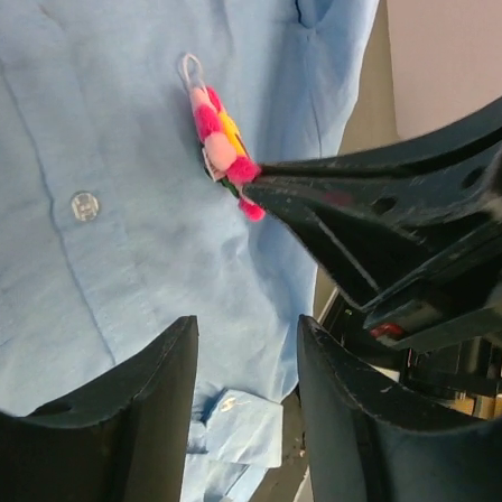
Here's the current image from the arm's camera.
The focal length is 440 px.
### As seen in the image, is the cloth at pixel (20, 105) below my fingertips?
No

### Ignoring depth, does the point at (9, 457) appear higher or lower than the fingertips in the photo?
Lower

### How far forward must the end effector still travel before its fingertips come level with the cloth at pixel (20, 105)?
Approx. 2.4 inches

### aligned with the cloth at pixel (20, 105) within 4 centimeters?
No

